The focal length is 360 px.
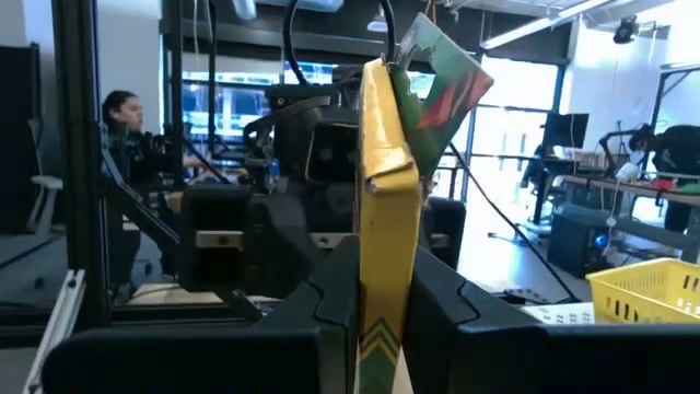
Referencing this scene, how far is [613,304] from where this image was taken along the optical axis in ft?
0.977

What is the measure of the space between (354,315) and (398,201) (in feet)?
0.078

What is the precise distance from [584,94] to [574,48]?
0.634 meters

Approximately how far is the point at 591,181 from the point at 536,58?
6.359 ft

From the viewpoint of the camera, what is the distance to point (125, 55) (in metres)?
3.099

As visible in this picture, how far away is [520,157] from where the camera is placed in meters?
4.389

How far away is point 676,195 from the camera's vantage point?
264.6cm

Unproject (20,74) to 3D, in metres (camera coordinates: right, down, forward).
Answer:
(-2.385, -0.873, 2.575)

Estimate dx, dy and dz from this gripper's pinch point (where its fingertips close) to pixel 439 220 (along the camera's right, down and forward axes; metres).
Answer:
(0.055, 0.000, 0.144)

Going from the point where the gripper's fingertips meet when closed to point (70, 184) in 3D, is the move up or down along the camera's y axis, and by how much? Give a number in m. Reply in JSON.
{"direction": "up", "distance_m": 0.031}

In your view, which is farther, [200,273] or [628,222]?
[628,222]

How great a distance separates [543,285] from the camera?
2778 millimetres

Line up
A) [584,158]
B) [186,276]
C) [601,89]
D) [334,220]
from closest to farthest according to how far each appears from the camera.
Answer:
1. [186,276]
2. [334,220]
3. [584,158]
4. [601,89]

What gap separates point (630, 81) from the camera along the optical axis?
398.8 cm

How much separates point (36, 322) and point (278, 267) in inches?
19.84

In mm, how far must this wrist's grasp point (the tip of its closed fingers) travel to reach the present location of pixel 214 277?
134

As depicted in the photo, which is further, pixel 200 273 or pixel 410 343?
pixel 200 273

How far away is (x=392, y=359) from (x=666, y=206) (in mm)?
3918

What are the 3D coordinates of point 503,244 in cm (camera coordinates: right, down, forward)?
(164.9, 52.4, 373.6)

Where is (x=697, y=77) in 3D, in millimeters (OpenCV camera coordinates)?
(3377, -1132, 3407)

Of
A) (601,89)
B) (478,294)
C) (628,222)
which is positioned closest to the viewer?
(478,294)

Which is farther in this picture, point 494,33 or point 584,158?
point 494,33

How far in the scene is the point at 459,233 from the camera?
0.832ft

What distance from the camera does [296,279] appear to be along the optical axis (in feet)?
0.573

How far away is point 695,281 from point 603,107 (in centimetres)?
477.5

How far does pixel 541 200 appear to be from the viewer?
3.970 m

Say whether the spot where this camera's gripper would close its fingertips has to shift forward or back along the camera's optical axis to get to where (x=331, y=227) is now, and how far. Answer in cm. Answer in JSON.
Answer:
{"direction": "forward", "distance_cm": 11.9}
